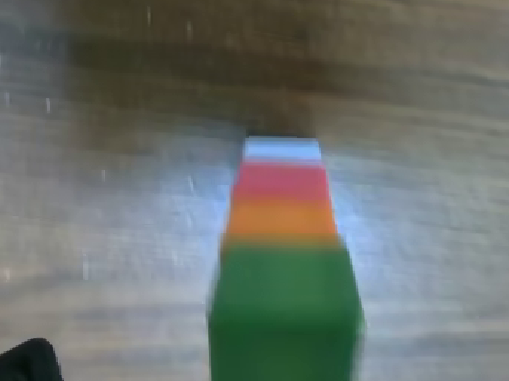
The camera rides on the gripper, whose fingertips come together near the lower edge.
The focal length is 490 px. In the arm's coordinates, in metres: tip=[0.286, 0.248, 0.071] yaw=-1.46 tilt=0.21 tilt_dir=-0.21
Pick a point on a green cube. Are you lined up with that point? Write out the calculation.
Green cube: at (284, 326)
Going straight down, the gripper lands at: (299, 364)
Gap right in the picture ≈ -0.001 m
Gap up in the picture ≈ 0.017 m
Picture right, in the arm's axes = (cos(yaw), sin(yaw)) = (cos(-1.46), sin(-1.46)) = (0.111, -0.994)
Picture up, in the arm's axes = (-sin(yaw), cos(yaw)) = (0.994, 0.111)
Move = gap right × picture right + gap up × picture up = -0.001 × (0.111, -0.994) + 0.017 × (0.994, 0.111) = (0.017, 0.003) m
New position = tip + move = (0.286, 0.248) + (0.017, 0.003) = (0.303, 0.251) m
Distance to move = √(0.017² + 0.003²) = 0.017 m
Lined up (within 0.02 m)? 0.017 < 0.02, so yes
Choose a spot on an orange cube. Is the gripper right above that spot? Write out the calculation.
Orange cube: at (281, 220)
Going straight down, the gripper lands at: (299, 364)
Gap right in the picture ≈ -0.003 m
Gap up in the picture ≈ 0.022 m
Picture right, in the arm's axes = (cos(yaw), sin(yaw)) = (cos(-1.46), sin(-1.46)) = (0.111, -0.994)
Picture up, in the arm's axes = (-sin(yaw), cos(yaw)) = (0.994, 0.111)
Move = gap right × picture right + gap up × picture up = -0.003 × (0.111, -0.994) + 0.022 × (0.994, 0.111) = (0.022, 0.005) m
New position = tip + move = (0.286, 0.248) + (0.022, 0.005) = (0.308, 0.253) m
Distance to move = √(0.022² + 0.005²) = 0.023 m
Lined up (within 0.02 m)? 0.023 ≥ 0.02, so no
